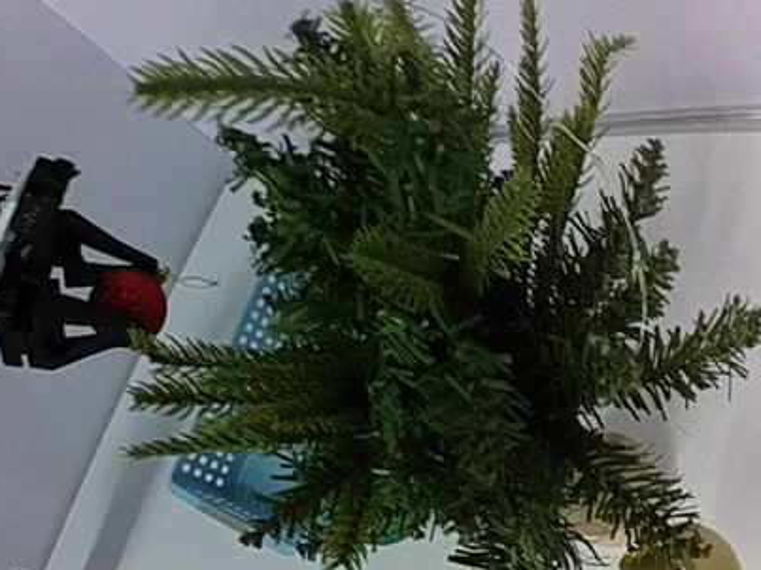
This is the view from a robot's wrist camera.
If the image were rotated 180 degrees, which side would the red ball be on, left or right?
right

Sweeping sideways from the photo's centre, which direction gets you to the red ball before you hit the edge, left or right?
left

